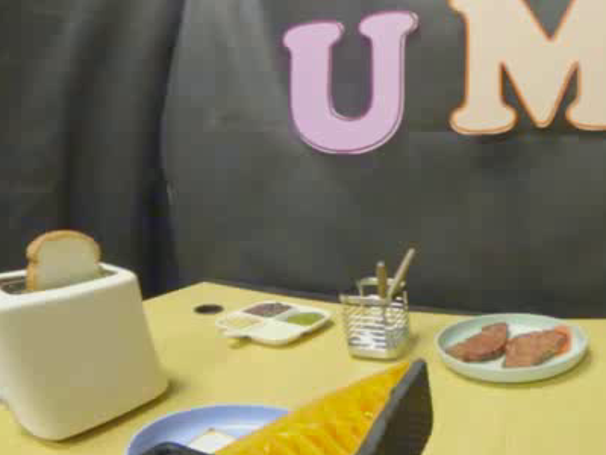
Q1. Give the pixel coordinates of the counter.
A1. (570, 437)

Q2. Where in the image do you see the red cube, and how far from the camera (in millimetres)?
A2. red cube not visible

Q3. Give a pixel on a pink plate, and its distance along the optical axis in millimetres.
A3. can't see any pink plate

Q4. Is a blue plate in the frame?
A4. yes

